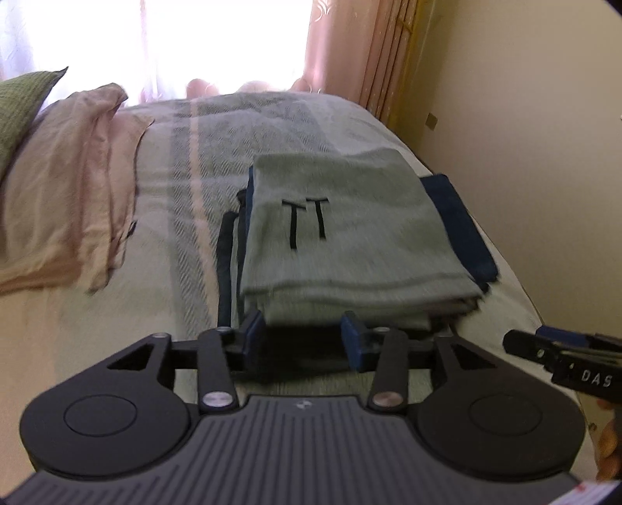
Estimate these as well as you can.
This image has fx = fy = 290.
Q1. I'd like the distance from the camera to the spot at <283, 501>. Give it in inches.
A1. 1.4

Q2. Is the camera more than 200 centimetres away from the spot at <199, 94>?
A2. No

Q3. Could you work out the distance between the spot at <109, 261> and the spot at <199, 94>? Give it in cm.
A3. 109.9

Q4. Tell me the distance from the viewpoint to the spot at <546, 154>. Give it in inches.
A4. 34.6

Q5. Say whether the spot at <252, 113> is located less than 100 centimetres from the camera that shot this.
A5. Yes

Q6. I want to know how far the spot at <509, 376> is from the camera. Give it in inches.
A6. 2.4

